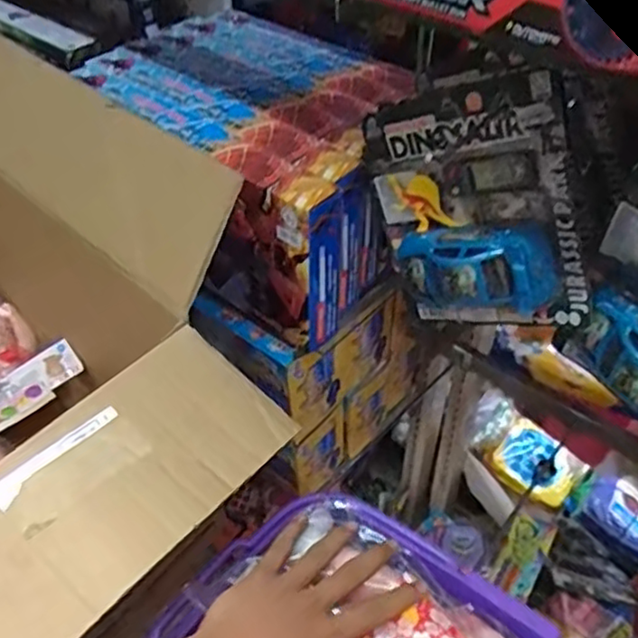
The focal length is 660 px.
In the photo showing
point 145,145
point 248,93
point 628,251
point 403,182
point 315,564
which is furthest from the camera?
point 145,145

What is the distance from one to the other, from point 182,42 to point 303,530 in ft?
2.094

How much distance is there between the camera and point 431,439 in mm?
1253

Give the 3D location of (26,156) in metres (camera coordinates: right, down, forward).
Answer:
(-0.449, -0.249, 1.021)

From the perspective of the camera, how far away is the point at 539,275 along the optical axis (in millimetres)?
554

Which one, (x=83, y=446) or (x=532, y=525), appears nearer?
(x=83, y=446)

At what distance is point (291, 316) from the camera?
2.365 feet

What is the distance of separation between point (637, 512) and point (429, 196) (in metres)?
1.083

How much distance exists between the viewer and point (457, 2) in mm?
384

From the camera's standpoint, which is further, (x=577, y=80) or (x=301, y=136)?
(x=301, y=136)

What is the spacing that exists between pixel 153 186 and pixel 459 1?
0.774 metres

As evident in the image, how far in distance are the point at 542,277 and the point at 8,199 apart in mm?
892

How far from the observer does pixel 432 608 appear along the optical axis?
0.473m

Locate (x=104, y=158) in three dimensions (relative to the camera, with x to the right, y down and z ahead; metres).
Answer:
(-0.328, -0.245, 1.014)

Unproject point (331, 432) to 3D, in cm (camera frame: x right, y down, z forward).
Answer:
(1.7, 15.9, 93.3)

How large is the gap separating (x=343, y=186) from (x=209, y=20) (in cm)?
43.5

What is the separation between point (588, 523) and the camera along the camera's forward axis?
1336 mm

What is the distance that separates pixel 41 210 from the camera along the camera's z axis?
3.681 ft

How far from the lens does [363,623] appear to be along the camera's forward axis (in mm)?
451

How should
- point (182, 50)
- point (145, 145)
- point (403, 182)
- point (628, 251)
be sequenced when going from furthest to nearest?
point (145, 145) > point (182, 50) > point (403, 182) > point (628, 251)

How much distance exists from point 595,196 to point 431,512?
88.4cm

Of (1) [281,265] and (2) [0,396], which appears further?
(2) [0,396]

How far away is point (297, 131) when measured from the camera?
69.6cm
